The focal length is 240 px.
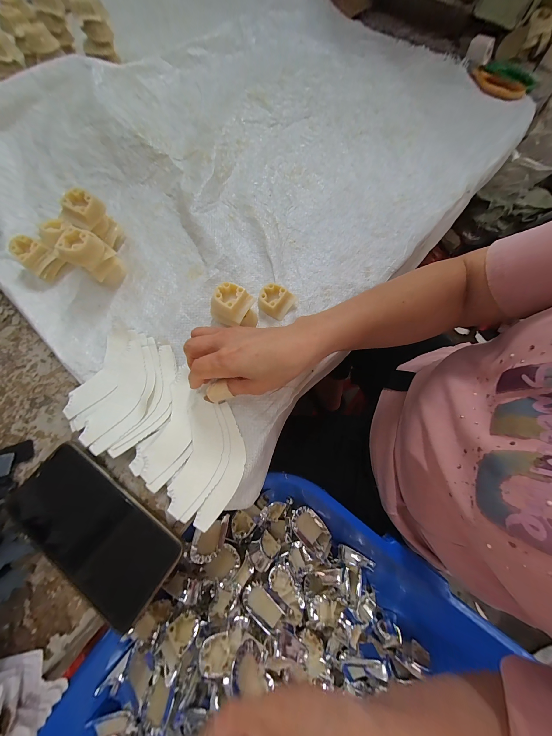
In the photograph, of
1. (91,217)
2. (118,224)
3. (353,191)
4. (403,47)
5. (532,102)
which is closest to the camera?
(91,217)

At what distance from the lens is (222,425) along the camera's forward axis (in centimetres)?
25.7

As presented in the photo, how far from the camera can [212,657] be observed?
0.24m

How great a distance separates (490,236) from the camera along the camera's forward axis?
3.730 feet

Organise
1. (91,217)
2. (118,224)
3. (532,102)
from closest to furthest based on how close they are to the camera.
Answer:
(91,217)
(118,224)
(532,102)

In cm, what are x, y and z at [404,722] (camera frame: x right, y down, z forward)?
(9.4, 26.0, 17.7)

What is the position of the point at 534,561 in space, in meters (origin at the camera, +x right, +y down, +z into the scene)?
(0.159, 0.119, 0.148)

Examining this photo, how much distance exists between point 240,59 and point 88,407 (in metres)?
0.70

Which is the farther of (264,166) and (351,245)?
(264,166)

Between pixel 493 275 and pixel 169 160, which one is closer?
pixel 493 275

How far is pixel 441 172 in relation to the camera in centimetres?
40.2

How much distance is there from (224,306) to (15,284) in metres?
0.28

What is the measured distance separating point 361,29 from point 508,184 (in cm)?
75.9

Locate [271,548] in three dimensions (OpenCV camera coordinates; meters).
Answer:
(-0.006, 0.239, 0.318)

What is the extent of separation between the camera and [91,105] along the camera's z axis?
35.5 cm

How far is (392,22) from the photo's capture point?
0.55m

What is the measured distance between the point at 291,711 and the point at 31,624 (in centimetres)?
22.5

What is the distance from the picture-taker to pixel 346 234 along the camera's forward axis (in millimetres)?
350

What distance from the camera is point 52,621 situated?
207mm

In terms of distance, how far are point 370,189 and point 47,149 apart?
48.7 cm

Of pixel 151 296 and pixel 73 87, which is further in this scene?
pixel 73 87

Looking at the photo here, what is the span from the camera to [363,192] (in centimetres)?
38.0

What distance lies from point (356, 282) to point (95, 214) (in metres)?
0.33
